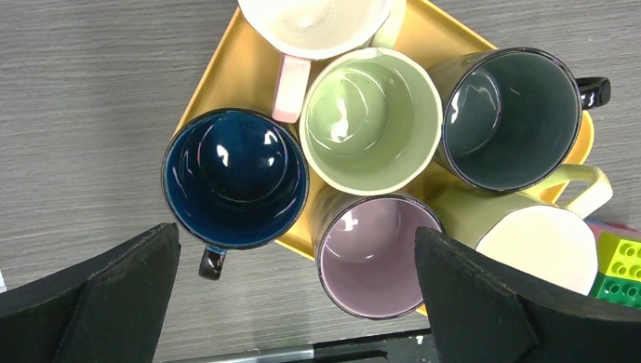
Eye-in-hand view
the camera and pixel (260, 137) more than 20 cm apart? yes
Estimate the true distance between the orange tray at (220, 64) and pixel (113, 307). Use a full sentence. The actual distance between the orange tray at (220, 64) and pixel (113, 307) is close to 24.4 cm.
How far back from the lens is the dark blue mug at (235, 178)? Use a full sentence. Seen from the camera, the dark blue mug at (235, 178) lies at a depth of 32.0 cm.
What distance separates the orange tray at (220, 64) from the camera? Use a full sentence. The orange tray at (220, 64) sits 30.5 cm from the camera.
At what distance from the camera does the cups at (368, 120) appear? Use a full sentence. The range from the camera to the cups at (368, 120) is 32.5 cm.
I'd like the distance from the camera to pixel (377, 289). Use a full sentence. The camera sees pixel (377, 289) at a depth of 29.8 cm.
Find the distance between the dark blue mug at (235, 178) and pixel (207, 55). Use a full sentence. The distance from the dark blue mug at (235, 178) to pixel (207, 55) is 9.7 cm.
